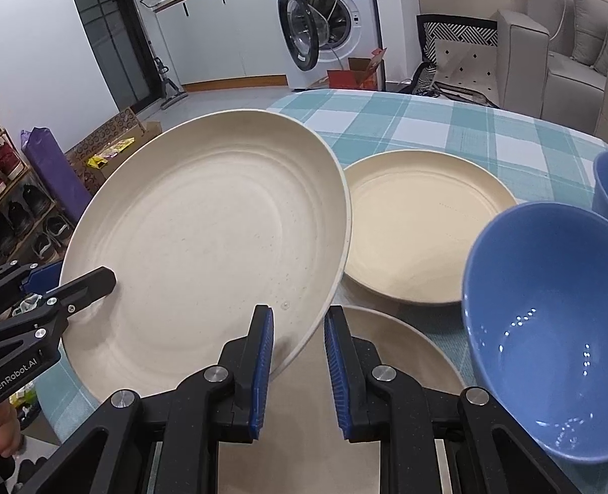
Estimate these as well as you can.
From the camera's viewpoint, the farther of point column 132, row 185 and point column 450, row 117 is point column 450, row 117.
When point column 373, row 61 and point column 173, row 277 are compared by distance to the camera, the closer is point column 173, row 277.
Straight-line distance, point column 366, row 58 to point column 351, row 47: 0.4 feet.
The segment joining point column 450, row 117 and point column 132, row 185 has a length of 1.5 feet.
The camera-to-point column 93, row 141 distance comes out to 4.2 feet.
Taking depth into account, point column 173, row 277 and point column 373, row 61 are 4.7 feet apart.
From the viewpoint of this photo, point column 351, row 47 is 4.6 feet away.
